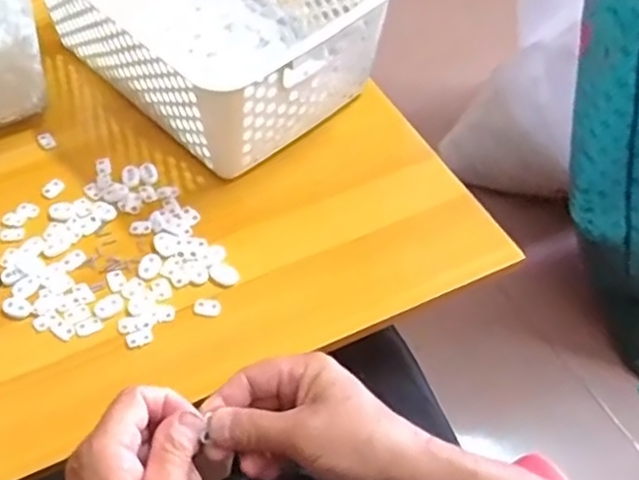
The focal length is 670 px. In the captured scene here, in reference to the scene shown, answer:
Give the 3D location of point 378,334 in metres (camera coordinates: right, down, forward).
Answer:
(0.048, 0.082, 0.573)

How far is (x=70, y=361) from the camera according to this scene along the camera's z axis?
1.511 ft

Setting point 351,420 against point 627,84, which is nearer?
point 351,420

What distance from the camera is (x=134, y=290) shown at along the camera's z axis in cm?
49.5

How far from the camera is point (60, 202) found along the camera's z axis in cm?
54.4

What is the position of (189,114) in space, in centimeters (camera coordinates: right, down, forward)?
(-10.4, -9.7, 52.7)

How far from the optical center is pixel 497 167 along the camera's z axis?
1218mm

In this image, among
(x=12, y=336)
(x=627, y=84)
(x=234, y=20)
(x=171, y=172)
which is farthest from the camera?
(x=627, y=84)

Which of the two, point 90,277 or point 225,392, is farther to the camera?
point 90,277

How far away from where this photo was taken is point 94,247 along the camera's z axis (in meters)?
0.519

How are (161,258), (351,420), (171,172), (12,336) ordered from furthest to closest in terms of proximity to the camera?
(171,172)
(161,258)
(12,336)
(351,420)

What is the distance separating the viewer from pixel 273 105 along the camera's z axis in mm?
529

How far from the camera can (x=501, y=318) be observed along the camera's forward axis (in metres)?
1.080

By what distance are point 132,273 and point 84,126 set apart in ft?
0.588

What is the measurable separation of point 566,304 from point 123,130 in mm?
746

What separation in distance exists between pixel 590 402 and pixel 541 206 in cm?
33.8

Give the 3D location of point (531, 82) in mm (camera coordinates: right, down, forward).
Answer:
(339, -253, 1195)

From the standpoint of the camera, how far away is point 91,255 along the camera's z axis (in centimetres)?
51.4

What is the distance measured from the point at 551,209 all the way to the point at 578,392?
1.013 ft

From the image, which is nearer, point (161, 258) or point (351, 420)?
point (351, 420)

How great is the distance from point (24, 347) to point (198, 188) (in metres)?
0.196

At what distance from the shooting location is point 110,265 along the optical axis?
0.510 meters

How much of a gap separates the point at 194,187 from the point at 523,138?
0.730 metres
